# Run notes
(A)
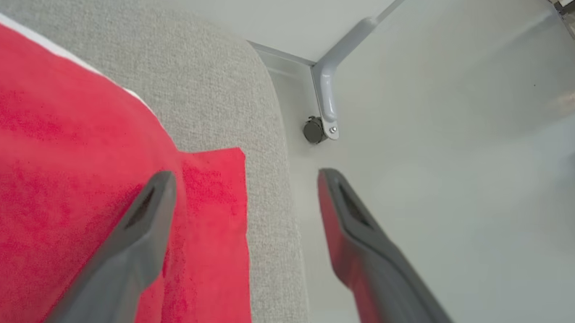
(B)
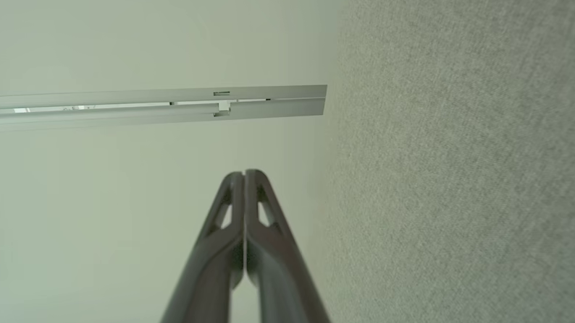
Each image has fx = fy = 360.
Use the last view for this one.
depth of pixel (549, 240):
6.1 inches
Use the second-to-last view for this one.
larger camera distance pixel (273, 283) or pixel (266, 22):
pixel (266, 22)
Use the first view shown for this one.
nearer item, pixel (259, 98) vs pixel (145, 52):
pixel (145, 52)
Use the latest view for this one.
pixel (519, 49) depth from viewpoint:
6.3 inches
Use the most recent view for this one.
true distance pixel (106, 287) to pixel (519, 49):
46.3 inches
